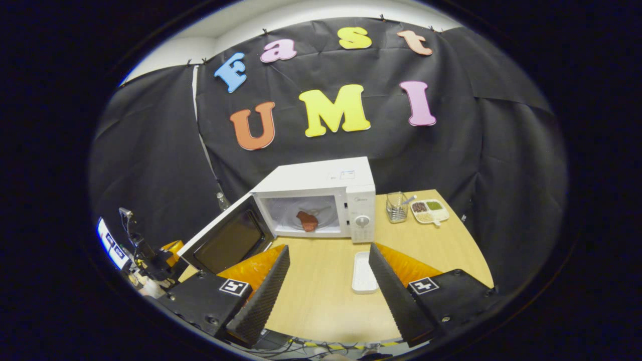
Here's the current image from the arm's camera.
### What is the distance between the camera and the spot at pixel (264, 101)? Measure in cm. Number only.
79.8

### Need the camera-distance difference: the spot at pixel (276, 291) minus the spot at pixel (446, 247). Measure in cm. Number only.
-30.7

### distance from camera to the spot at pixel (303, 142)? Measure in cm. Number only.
89.5

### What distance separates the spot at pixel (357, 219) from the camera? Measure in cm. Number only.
47.2

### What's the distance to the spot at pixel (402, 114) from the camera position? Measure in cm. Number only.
71.2

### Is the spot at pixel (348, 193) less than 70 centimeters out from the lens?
yes

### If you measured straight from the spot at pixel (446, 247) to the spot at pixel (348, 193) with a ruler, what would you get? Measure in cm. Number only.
42.5

